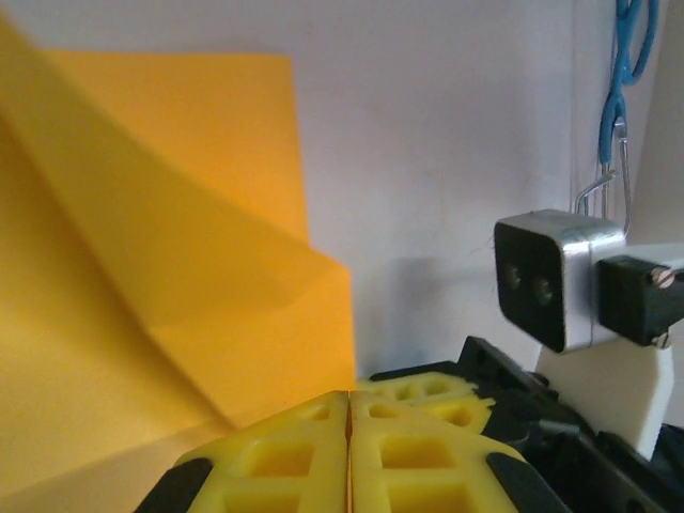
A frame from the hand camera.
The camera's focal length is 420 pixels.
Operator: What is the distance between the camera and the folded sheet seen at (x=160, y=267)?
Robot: ~9.2 centimeters
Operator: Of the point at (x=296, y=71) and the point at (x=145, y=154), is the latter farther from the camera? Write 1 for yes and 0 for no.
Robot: 0
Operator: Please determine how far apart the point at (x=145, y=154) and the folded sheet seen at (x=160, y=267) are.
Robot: ~2.5 centimeters
